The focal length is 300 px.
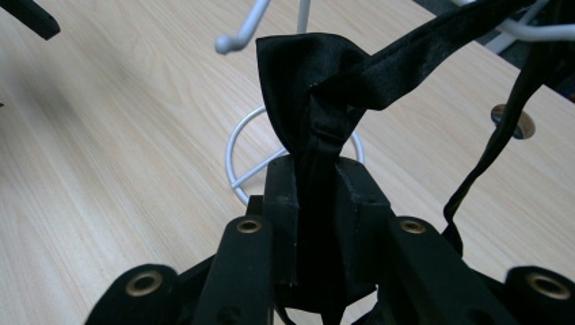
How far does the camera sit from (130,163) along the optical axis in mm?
284

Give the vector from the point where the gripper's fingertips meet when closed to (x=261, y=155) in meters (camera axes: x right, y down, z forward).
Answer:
(-0.035, -0.014, 0.182)

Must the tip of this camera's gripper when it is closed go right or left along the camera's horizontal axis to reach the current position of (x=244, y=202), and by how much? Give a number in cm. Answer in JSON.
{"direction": "left", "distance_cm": 4.7}

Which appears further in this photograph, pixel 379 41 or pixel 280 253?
pixel 379 41

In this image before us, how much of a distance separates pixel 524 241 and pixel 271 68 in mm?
304

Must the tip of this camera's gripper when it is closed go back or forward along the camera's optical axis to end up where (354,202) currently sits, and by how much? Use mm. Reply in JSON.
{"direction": "back", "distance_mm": 37}

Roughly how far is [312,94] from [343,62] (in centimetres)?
1.4

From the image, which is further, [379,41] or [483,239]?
[379,41]

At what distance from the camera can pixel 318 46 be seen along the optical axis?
8.9cm

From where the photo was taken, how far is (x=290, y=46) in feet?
0.294

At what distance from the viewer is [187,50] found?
0.355 m

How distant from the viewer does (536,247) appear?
0.268 meters

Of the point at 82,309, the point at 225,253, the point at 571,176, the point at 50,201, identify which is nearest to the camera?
the point at 225,253

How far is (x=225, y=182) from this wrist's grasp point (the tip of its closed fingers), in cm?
18.1

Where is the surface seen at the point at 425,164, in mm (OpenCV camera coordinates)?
(141, 2, 300)

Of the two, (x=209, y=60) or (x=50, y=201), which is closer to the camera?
(x=50, y=201)

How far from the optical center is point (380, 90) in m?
0.080

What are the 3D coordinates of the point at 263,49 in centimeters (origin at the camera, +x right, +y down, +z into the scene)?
(-0.7, -3.5, 9.1)

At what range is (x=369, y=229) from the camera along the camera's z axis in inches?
2.96

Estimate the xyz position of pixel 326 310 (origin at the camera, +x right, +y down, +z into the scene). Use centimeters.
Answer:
(1.2, 4.6, 9.1)

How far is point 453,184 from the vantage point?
0.957 feet

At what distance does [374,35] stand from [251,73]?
0.572 ft

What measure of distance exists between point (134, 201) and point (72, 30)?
0.253 m

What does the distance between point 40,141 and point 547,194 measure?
508 millimetres

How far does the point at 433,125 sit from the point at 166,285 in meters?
0.330

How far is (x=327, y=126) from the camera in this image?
88 mm

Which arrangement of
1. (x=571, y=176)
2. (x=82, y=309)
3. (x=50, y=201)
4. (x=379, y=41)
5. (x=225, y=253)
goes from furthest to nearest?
(x=379, y=41)
(x=571, y=176)
(x=50, y=201)
(x=82, y=309)
(x=225, y=253)
